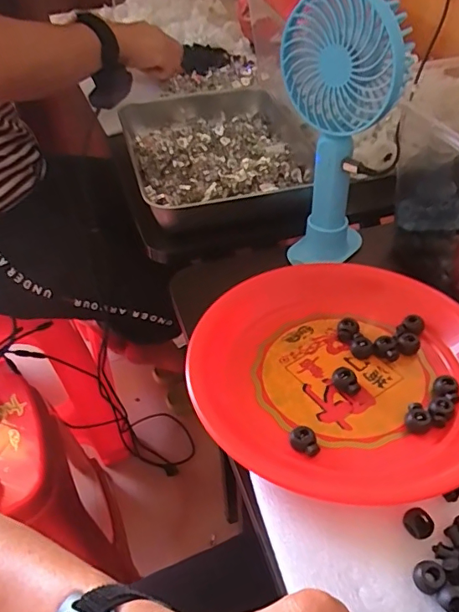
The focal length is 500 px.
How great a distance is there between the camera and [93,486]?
42.81 inches

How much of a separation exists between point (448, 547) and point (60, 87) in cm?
62.7

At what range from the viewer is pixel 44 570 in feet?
0.914

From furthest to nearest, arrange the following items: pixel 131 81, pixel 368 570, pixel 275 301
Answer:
1. pixel 131 81
2. pixel 275 301
3. pixel 368 570

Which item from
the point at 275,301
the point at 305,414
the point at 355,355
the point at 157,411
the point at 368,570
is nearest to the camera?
the point at 368,570

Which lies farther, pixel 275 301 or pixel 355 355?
pixel 275 301

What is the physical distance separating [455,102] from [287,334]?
0.385 meters

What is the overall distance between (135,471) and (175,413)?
169 millimetres

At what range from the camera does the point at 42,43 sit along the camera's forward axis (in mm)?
567

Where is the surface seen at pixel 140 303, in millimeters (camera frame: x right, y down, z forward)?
(-138, -1, 796)

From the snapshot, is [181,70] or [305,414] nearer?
[305,414]

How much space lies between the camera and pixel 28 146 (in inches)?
31.65

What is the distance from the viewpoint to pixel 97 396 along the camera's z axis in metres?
1.006

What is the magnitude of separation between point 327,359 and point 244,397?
78 mm

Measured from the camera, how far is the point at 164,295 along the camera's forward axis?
0.781 metres

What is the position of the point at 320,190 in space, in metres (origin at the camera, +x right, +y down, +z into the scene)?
(0.084, -0.104, 0.469)

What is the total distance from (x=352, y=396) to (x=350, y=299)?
0.333 ft

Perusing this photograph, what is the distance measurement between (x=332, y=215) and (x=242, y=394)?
20.4 cm

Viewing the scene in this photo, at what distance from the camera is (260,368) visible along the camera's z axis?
392mm

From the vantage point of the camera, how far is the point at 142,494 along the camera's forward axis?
1.103 meters

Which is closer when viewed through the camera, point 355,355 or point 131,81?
point 355,355

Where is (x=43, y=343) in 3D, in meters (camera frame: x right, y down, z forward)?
(-0.337, 0.072, 0.927)

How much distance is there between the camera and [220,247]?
54.5 centimetres
